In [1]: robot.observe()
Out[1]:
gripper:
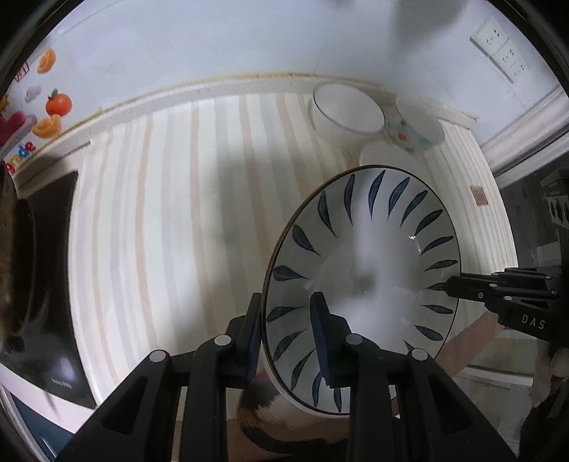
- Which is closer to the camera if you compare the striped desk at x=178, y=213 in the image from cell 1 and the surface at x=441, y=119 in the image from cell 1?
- the striped desk at x=178, y=213 in the image from cell 1
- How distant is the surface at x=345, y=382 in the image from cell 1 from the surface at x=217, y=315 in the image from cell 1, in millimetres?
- Around 200 millimeters, point to point.
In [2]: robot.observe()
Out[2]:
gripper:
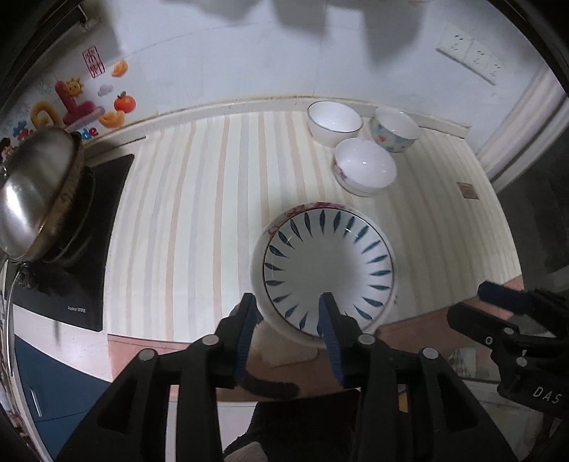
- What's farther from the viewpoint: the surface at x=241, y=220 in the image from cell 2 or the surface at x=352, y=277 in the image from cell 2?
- My answer is the surface at x=241, y=220 in the image from cell 2.
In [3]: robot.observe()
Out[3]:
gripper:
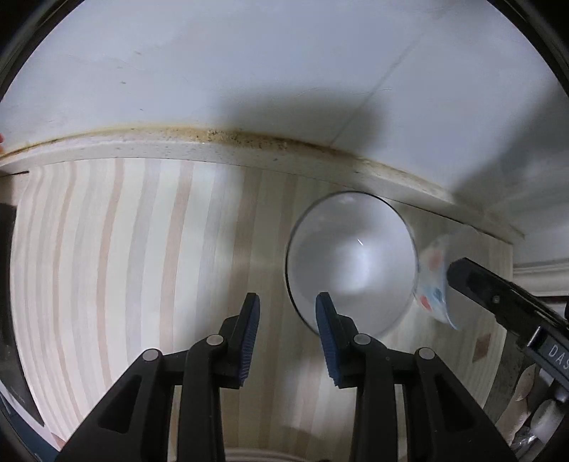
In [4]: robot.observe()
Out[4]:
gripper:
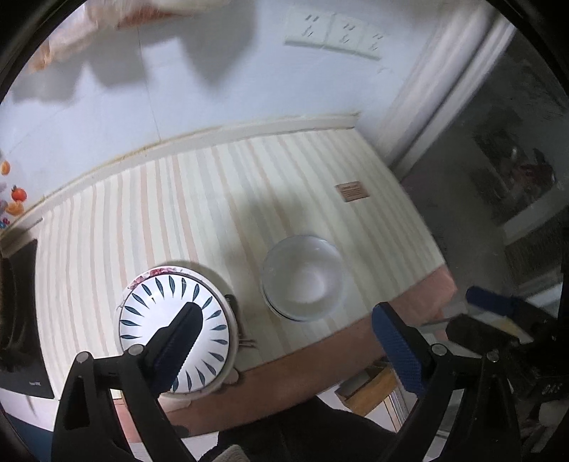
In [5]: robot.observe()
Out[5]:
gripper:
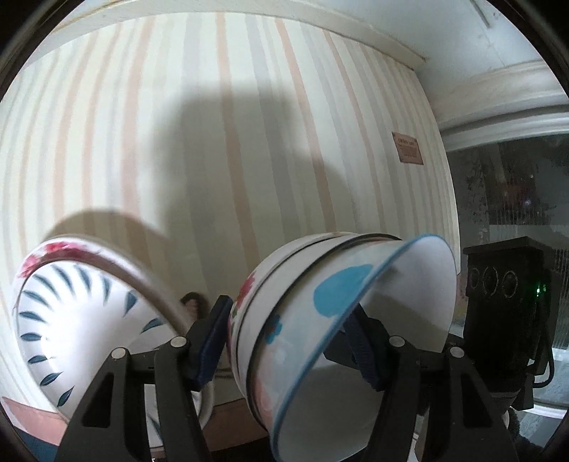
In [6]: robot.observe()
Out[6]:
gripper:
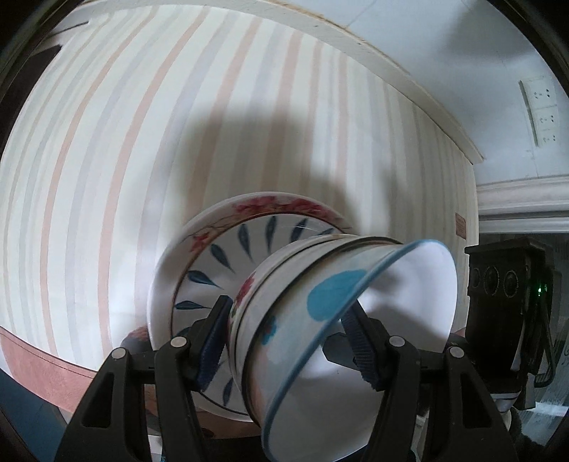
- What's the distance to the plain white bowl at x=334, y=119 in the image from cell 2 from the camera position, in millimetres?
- Approximately 422 millimeters.
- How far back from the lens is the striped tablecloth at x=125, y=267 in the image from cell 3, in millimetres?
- The striped tablecloth at x=125, y=267 in the image from cell 3 sits about 174 millimeters away.
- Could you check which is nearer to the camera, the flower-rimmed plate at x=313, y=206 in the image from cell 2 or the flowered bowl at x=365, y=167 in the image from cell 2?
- The flower-rimmed plate sits closer.
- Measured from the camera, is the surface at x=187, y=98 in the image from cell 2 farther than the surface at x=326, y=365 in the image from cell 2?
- yes
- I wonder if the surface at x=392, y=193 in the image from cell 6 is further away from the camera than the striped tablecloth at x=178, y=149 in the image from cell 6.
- yes
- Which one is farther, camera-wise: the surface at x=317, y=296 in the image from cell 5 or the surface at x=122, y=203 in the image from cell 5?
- The surface at x=122, y=203 in the image from cell 5, it's more distant.
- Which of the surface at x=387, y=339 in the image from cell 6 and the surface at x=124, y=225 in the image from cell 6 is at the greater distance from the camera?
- The surface at x=124, y=225 in the image from cell 6 is the more distant one.
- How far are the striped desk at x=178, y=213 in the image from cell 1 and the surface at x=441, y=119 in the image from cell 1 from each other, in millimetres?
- Looks like 638 millimeters.
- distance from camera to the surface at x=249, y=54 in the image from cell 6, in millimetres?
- Estimated at 201 millimeters.
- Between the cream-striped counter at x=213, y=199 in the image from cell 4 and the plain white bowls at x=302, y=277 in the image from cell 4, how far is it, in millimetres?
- Roughly 226 millimeters.
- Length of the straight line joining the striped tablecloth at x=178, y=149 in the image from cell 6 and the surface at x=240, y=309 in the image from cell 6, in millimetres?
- Around 169 millimeters.
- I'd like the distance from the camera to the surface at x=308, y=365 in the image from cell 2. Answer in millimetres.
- Roughly 267 millimeters.
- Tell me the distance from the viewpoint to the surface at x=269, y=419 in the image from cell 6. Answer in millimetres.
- About 52 millimeters.
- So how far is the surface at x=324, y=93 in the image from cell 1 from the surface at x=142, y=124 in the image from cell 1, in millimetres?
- It comes to 301 millimeters.
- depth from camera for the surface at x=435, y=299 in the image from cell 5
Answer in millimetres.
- I'd estimate 106 millimeters.
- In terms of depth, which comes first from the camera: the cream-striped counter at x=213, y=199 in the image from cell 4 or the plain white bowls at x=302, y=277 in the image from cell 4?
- The plain white bowls are closer.
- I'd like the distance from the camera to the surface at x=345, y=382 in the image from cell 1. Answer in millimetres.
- I'd say 64 millimeters.
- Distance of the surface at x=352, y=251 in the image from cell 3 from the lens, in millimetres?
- The camera is 196 millimeters from the surface at x=352, y=251 in the image from cell 3.
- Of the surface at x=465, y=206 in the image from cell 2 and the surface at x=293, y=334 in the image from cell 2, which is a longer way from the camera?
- I'd go with the surface at x=465, y=206 in the image from cell 2.
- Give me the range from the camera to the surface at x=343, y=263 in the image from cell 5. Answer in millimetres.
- Estimated at 71 millimeters.
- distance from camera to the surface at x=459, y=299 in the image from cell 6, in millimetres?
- Close to 390 millimeters.
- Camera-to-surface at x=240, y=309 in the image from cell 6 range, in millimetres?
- 89 millimeters from the camera.
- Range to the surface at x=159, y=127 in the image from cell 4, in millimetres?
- 358 millimeters, roughly.
